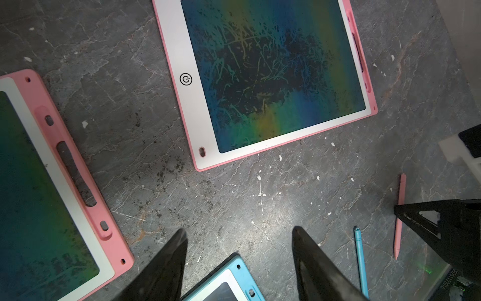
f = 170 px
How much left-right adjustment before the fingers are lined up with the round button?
left: 58mm

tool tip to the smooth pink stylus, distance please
around 306mm

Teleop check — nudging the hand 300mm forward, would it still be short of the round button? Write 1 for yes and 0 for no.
0

